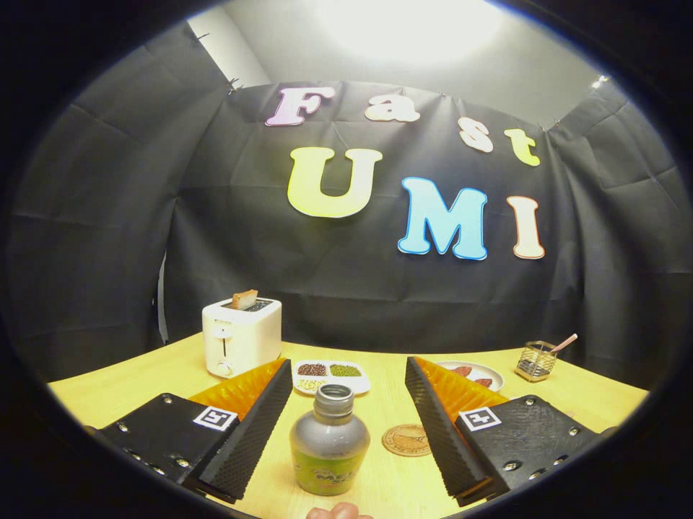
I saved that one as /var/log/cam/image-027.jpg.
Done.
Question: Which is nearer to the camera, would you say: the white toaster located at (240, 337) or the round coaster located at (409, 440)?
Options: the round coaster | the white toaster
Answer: the round coaster

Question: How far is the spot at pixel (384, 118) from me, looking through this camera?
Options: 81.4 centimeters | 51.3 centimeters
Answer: 81.4 centimeters

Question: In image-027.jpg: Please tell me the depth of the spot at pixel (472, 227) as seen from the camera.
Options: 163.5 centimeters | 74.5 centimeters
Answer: 74.5 centimeters

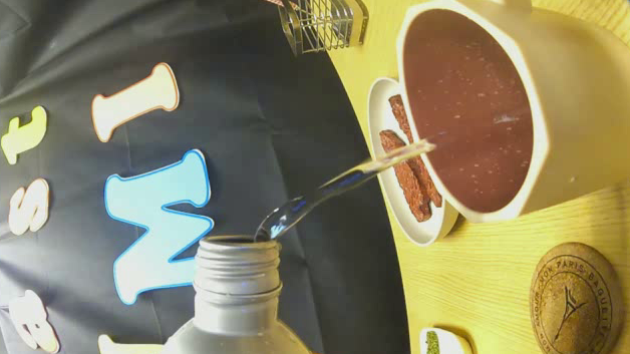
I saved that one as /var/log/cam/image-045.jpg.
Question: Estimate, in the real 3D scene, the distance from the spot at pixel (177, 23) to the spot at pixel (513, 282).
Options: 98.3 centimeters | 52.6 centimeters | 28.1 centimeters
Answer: 98.3 centimeters

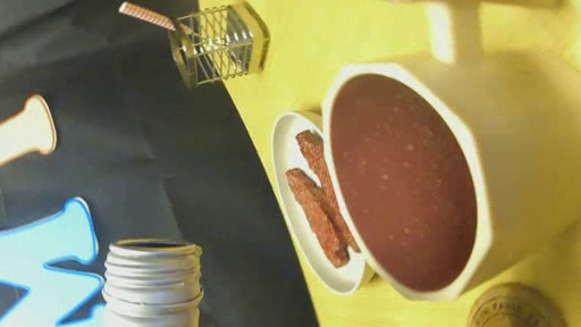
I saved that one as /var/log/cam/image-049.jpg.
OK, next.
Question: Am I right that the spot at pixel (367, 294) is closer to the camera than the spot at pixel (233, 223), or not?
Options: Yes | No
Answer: Yes

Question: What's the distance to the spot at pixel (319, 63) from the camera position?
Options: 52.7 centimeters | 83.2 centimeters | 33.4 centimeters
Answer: 33.4 centimeters

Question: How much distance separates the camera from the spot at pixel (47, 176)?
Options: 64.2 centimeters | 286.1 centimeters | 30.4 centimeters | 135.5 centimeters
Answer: 64.2 centimeters

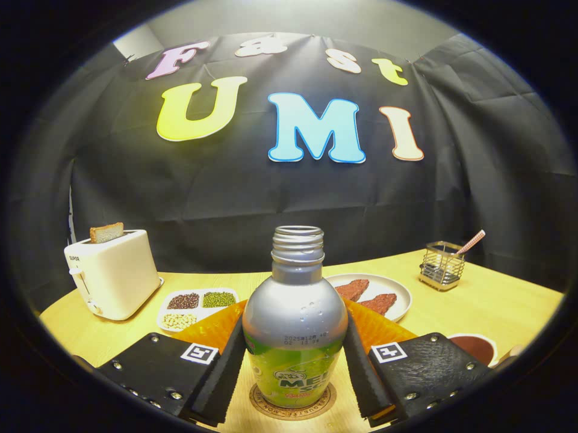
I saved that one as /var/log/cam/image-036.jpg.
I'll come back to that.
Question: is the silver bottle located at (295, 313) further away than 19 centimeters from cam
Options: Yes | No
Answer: No

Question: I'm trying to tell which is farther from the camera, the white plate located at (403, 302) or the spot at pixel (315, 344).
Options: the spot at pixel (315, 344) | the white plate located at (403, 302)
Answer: the white plate located at (403, 302)

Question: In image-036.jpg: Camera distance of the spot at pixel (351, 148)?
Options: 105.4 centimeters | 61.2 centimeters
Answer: 61.2 centimeters

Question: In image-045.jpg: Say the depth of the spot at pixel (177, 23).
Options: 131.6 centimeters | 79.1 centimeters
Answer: 79.1 centimeters

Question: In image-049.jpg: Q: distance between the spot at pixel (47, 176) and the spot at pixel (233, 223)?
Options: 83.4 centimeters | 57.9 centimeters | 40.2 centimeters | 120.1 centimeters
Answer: 40.2 centimeters

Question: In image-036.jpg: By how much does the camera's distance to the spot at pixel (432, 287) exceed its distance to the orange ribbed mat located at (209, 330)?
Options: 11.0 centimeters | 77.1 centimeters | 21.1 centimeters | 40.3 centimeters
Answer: 21.1 centimeters

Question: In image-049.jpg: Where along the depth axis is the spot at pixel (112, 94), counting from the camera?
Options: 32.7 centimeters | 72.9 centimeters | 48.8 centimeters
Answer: 72.9 centimeters

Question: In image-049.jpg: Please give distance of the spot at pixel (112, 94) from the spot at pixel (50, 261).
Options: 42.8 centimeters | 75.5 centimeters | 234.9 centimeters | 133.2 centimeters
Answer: 42.8 centimeters

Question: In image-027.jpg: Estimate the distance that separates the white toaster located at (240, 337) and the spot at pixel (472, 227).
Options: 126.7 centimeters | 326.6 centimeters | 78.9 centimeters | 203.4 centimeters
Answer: 78.9 centimeters

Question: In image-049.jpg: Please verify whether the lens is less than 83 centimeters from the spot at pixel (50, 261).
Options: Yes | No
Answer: Yes

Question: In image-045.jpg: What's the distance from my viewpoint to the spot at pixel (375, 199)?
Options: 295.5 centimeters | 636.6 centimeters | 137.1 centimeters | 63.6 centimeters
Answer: 63.6 centimeters

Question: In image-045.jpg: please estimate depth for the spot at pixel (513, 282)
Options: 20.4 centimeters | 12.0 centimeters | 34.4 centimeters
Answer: 20.4 centimeters

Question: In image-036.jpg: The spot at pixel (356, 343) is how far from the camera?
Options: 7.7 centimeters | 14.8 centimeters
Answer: 7.7 centimeters

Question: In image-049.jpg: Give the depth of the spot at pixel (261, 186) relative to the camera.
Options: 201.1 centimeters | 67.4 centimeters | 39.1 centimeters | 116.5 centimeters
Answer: 67.4 centimeters

